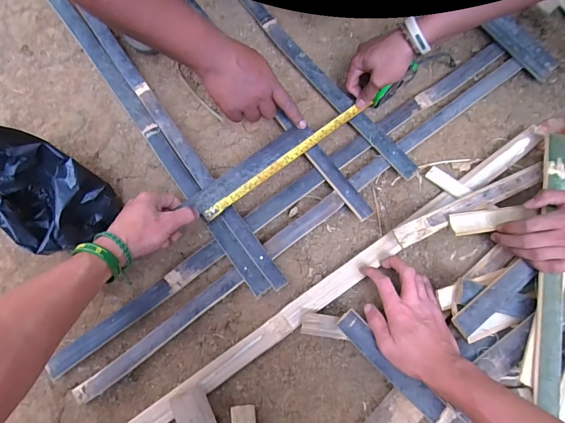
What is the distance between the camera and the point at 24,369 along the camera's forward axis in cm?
27.7

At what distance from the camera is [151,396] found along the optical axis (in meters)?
0.481

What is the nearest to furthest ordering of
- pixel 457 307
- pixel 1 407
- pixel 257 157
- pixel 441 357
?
pixel 1 407
pixel 441 357
pixel 457 307
pixel 257 157

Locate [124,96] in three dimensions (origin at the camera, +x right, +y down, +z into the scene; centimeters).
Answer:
(-25.2, -18.4, 57.4)

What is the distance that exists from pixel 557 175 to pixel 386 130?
252mm

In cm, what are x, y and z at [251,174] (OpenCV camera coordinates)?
(-4.5, -5.5, 53.1)

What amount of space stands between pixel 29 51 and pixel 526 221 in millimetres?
830

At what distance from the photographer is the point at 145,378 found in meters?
0.489

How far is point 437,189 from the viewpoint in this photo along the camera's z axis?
0.551 m

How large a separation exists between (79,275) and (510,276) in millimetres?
512

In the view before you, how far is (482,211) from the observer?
0.515m

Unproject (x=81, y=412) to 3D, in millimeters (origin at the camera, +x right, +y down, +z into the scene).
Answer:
(-262, 262, 470)

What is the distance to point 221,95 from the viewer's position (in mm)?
496

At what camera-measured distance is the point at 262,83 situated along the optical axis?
49.5 centimetres

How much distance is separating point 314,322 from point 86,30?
0.598m

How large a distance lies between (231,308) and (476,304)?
1.080ft

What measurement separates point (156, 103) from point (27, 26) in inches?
12.07

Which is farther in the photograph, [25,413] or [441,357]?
[25,413]

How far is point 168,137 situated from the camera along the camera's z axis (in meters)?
0.552

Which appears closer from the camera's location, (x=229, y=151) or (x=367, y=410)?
(x=367, y=410)

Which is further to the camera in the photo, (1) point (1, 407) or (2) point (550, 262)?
(2) point (550, 262)

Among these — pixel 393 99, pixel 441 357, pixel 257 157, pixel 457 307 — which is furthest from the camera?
pixel 393 99

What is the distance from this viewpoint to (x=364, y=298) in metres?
0.522
